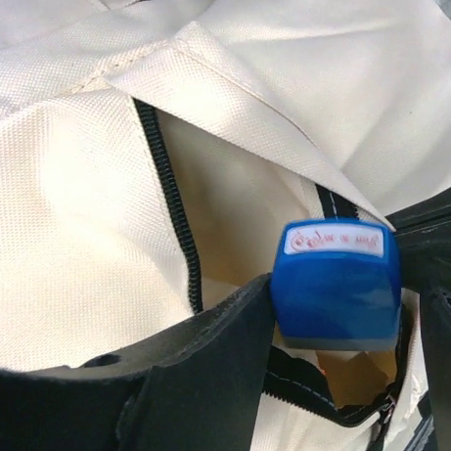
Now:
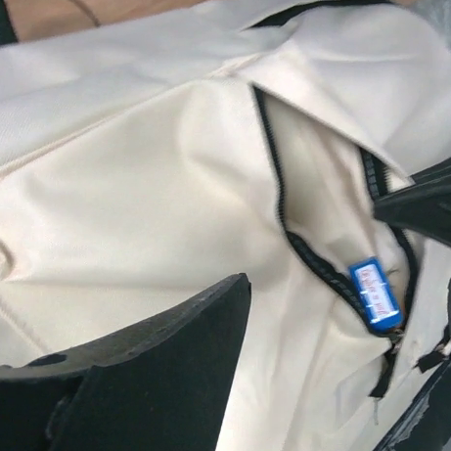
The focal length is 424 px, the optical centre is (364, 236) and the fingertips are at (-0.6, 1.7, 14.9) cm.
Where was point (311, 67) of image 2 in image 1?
[230, 64]
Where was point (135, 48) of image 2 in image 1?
out of view
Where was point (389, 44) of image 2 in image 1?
[355, 6]
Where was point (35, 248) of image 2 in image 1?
out of view
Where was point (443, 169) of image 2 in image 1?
[439, 209]
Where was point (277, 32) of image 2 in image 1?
[186, 3]
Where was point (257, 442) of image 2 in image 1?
out of view
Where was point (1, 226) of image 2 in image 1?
out of view
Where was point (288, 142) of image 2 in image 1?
[212, 170]
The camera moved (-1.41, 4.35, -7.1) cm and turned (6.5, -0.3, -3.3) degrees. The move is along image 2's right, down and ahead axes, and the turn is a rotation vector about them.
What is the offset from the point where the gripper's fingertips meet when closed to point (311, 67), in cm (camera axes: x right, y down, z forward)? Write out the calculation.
In image 1: (230, 64)
Lens distortion: small
Corrected for the turn = (230, 64) rotated by (-6.5, 0.3, 3.3) degrees = (246, 111)
Shift in x = 246 − 311 = -65 px
Pixels from centre = 246 − 364 = -118 px
Depth = (focal length × move right − pixels from centre × move ahead) / shift = (424 × (-1.41) − (-118) × (-7.1)) / (-65) = (-597.84 − 837.8) / (-65) = -1435.64 / (-65) = 22.1 cm
Right of the camera = (x − centre x) × depth / focal length = (311 − 364) × 22.1 / 424 = -2.8 cm
Down from the camera = (y − centre y) × depth / focal length = (67 − 236) × 22.1 / 424 = -8.8 cm
Offset = (right, down, depth) − fingertips = (-2.8, -8.8, 22.1) − (-0.6, 1.7, 14.9) = (-2.2, -10.5, 7.2) cm
Between the fingers? no
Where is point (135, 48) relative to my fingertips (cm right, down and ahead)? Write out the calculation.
In image 1: out of view, so can't triangulate
Estimated depth ≈ 23.2 cm
Right of the camera ≈ -12.7 cm
Down from the camera ≈ -10.4 cm
Offset = (right, down, depth) − fingertips = (-12.7, -10.4, 23.2) − (-0.6, 1.7, 14.9) = (-12.1, -12.1, 8.3) cm
Between the fingers? no
